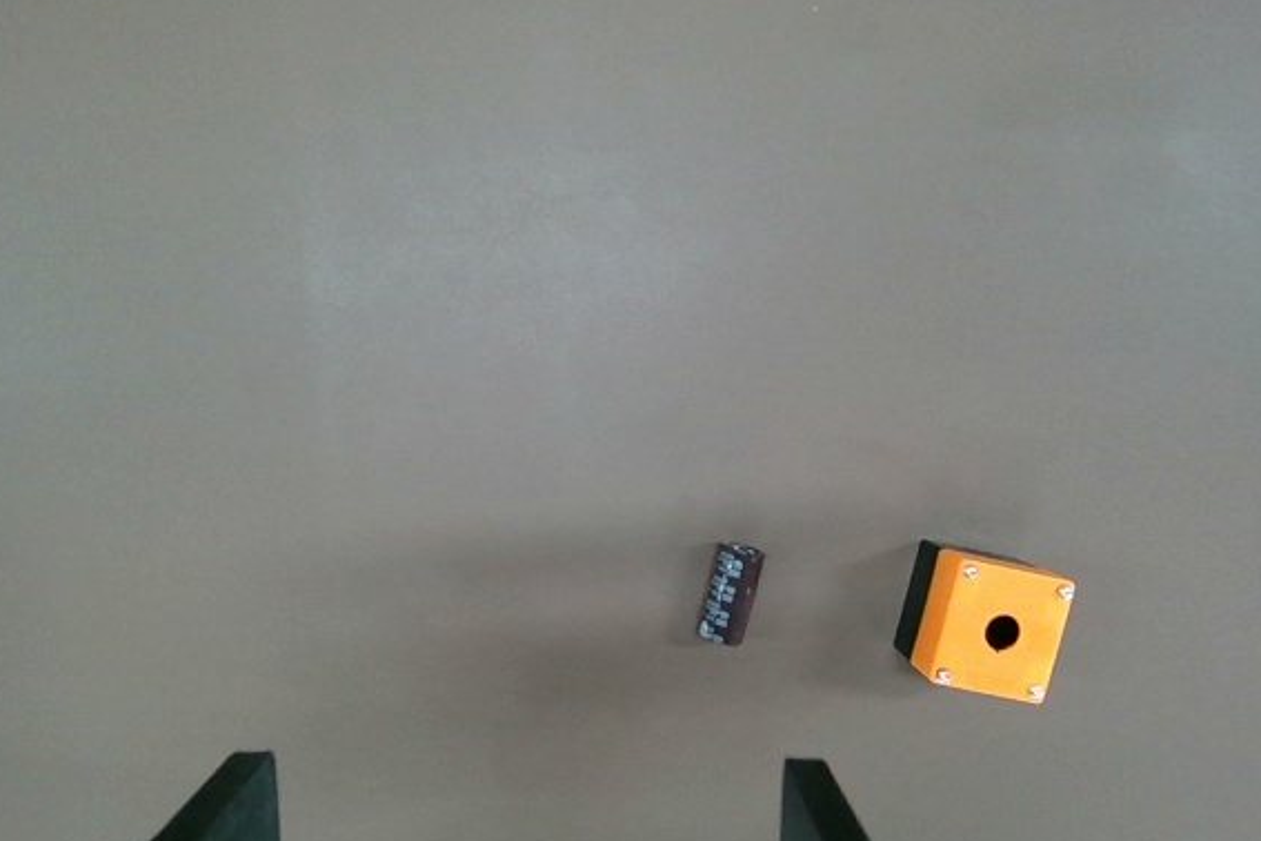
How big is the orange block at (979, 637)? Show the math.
Actual size ≈ 7.9 cm
Opposite edges: (967, 687), (999, 558)
Size in pixels = sqrt((999 - 967)^2 + (687 - 558)^2) = 133 px
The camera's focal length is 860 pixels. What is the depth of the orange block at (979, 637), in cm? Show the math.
Distance = focal length * actual size / size in pixels = 860 * 7.9 / 133 = 51.1 cm
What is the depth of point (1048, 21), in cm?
52.4
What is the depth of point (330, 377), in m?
0.55
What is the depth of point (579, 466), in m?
0.55
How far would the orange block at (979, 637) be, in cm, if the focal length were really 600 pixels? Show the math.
Distance = focal length * actual size / size in pixels = 600 * 7.9 / 133 = 35.6 cm
